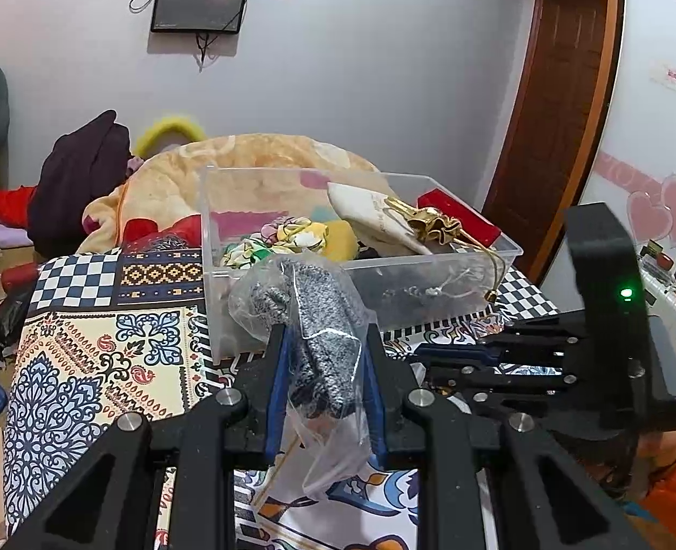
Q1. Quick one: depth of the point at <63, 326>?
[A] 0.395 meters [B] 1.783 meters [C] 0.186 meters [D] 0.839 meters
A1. [C] 0.186 meters

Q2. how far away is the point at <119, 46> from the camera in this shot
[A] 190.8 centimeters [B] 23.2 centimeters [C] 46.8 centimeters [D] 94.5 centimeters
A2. [D] 94.5 centimeters

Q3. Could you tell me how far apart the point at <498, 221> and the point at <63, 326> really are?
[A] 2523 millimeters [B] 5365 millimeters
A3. [A] 2523 millimeters

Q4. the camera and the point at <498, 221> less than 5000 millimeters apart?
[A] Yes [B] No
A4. [A] Yes

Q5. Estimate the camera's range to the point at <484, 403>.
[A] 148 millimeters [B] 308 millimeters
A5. [A] 148 millimeters

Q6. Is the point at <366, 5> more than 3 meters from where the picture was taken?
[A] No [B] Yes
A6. [A] No

